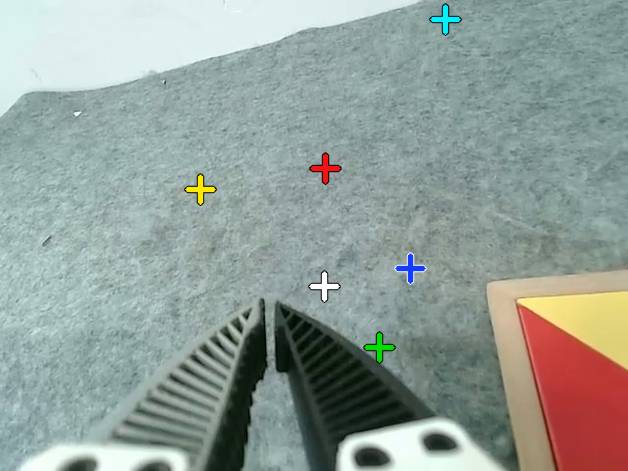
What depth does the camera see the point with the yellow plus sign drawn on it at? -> 29.4 centimetres
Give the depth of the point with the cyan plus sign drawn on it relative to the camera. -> 31.1 centimetres
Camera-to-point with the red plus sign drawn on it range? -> 26.5 centimetres
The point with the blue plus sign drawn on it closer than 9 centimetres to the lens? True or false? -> False
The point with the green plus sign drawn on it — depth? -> 18.8 centimetres
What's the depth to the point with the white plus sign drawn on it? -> 21.6 centimetres
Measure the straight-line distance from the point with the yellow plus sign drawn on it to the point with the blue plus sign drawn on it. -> 15.6 centimetres
